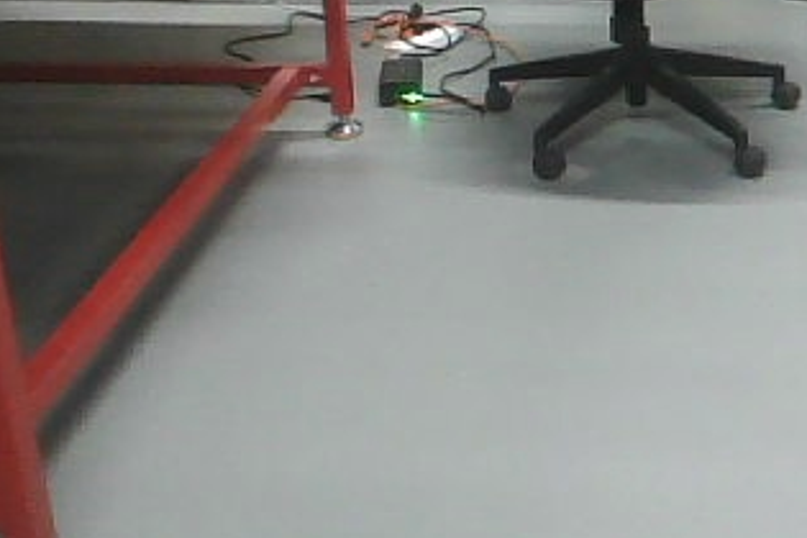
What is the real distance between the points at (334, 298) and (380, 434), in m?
0.366
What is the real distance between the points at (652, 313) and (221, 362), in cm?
63.7
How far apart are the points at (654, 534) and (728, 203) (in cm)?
92.4
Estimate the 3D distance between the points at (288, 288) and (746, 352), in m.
0.732
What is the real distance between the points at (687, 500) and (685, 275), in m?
0.601
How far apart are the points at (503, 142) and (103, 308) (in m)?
1.047
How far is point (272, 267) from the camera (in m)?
2.079
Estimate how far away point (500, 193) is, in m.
2.334
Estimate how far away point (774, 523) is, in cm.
146.6
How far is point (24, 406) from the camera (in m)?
1.263
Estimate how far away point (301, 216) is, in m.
2.272
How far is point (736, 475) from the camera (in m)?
1.541
